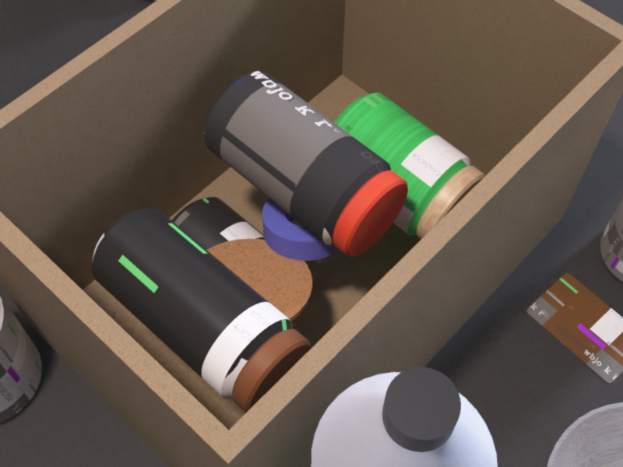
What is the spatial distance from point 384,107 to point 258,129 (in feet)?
0.39

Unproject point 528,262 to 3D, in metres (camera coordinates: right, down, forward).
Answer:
(0.183, 0.025, 0.726)

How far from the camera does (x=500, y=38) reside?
639 millimetres

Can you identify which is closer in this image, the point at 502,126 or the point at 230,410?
the point at 230,410

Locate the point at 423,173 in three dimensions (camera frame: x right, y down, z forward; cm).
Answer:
(8.2, -4.4, 63.0)

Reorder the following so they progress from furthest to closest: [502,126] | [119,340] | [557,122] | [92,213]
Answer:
[502,126], [92,213], [557,122], [119,340]

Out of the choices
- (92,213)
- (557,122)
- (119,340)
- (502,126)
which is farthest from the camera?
(502,126)

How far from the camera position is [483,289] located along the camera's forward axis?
26.35 inches

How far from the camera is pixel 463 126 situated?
0.74 m

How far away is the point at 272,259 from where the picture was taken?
0.63m

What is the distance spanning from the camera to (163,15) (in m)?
0.57

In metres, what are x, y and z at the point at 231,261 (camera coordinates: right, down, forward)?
(-0.059, 0.020, 0.630)

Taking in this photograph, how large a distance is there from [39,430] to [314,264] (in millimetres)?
253

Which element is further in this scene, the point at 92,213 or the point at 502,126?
the point at 502,126

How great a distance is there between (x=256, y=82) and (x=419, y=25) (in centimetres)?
16.6

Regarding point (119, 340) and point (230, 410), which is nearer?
point (119, 340)

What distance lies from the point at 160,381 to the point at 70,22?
0.54 m

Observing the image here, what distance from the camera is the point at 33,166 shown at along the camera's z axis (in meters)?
0.57

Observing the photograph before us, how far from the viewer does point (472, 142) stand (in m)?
0.75

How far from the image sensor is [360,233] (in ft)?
1.90

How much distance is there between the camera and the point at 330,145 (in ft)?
1.90

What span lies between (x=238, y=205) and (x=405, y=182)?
20.9 centimetres

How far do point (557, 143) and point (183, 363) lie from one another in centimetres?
32.9
